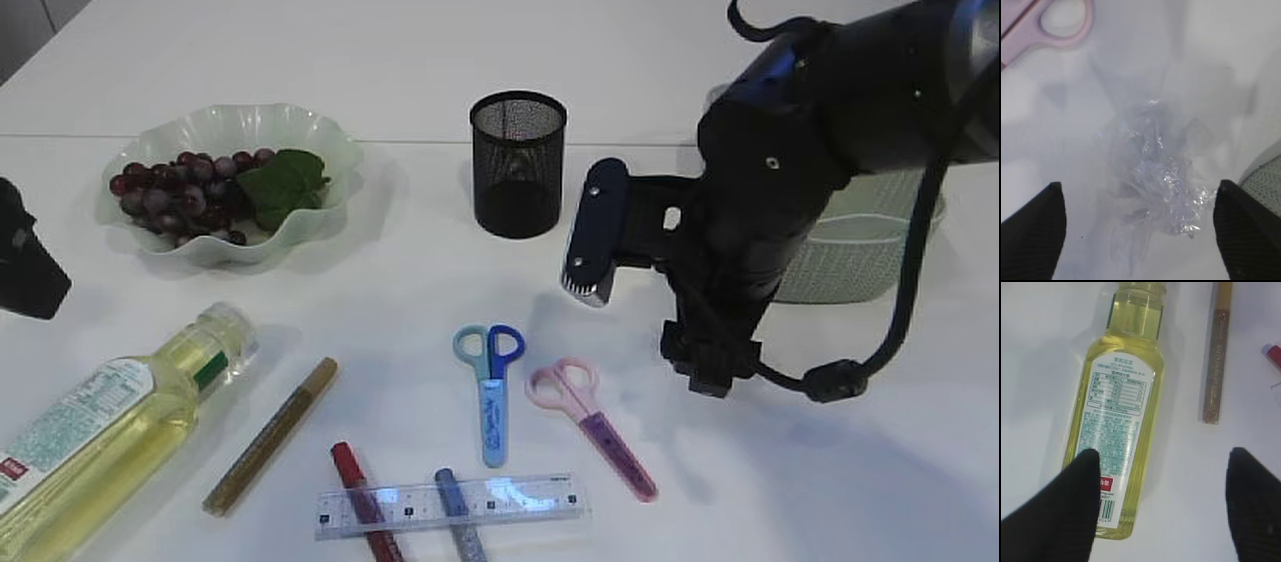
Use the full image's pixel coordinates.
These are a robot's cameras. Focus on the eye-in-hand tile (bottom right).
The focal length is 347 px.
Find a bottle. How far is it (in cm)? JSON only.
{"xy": [1120, 407], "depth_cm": 23.9}
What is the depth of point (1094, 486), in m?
0.110
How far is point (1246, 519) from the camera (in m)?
0.098
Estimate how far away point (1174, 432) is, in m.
0.305
